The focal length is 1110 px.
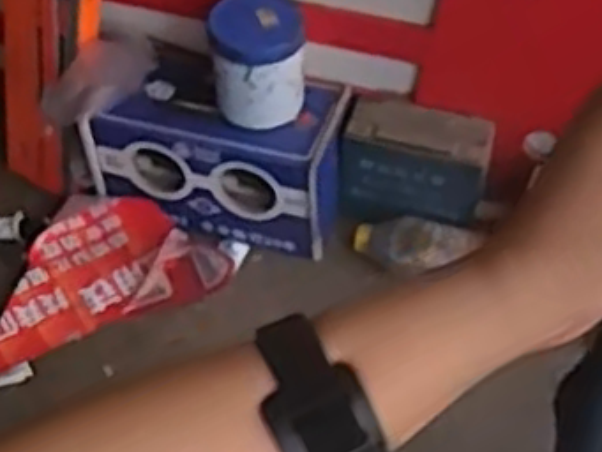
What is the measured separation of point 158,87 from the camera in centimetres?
148.1

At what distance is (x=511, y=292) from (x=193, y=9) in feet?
3.783

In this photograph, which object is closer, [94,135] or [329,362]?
[329,362]

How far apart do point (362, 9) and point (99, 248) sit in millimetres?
479

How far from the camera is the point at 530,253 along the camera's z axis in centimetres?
38.8

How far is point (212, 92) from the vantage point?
1470 millimetres

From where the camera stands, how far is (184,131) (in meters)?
1.455

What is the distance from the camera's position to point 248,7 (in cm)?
139.1

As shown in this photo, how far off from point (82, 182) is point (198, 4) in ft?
0.951

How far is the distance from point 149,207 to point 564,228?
1.186 m

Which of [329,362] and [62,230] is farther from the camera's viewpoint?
[62,230]

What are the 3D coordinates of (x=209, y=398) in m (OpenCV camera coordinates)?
(-0.032, 0.060, 0.385)

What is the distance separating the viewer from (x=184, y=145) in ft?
4.762

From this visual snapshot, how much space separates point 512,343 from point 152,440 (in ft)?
0.433

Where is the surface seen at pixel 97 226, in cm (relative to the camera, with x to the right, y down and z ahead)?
(-28.0, 0.2, 152.9)

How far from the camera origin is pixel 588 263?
1.250 feet

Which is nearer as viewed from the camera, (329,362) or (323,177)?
(329,362)

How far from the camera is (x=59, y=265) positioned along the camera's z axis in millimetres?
1517

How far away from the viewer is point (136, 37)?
1.523 meters

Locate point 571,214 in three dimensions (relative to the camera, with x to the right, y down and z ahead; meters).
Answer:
(0.093, -0.004, 0.385)

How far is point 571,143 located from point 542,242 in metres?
0.036
